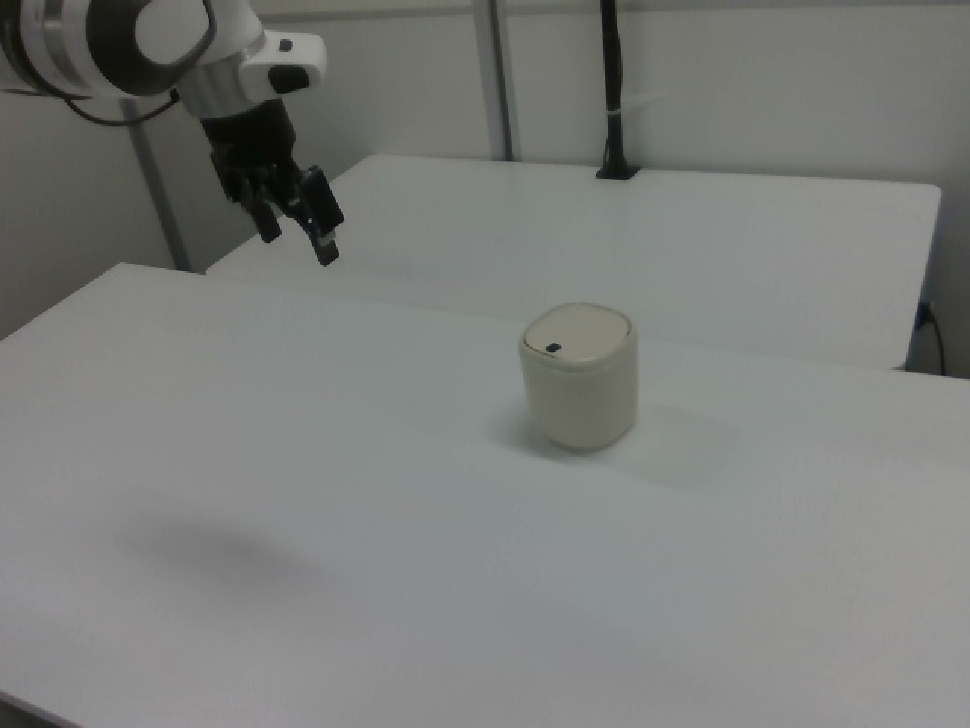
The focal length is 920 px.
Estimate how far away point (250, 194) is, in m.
0.885
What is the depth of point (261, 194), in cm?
88.1
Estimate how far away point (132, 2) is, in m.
0.650
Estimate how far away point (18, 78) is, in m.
0.709
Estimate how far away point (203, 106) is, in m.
0.778
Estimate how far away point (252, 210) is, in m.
0.922
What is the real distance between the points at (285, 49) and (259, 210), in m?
0.193
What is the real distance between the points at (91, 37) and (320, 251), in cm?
29.0
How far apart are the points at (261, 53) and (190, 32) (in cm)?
8.6
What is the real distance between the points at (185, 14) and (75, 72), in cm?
9.1
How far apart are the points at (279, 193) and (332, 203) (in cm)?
5.2
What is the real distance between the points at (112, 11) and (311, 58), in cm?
17.3
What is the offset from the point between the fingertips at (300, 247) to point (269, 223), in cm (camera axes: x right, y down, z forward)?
-3.5, -2.7, 1.4
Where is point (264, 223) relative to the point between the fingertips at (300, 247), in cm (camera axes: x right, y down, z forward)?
-3.9, -2.6, 1.0
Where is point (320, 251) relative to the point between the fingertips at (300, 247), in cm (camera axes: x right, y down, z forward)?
2.8, 0.9, -4.5
